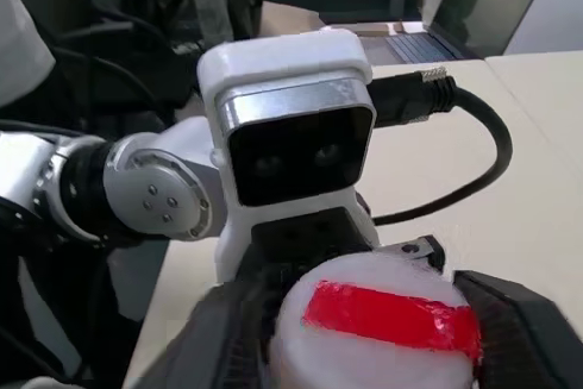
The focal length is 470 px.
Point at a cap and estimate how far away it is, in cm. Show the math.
Location: (371, 338)
Edges: (274, 334), (469, 386)
Span in the image = sqrt((469 - 274)^2 + (386 - 334)^2) = 202 px
Physical span: about 3.6 cm
Distance = focal length * physical span / span in the image = 470 * 3.6 / 202 = 8.4 cm
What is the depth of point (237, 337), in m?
0.073
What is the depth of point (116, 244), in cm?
29.9
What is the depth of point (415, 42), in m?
1.041
